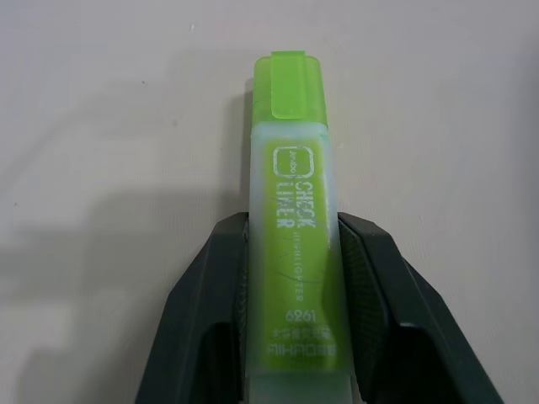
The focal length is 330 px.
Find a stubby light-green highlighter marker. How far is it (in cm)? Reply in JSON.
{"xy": [298, 332], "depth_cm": 7.4}
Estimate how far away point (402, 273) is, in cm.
6.5
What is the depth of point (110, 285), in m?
0.098
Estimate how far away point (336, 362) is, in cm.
7.2
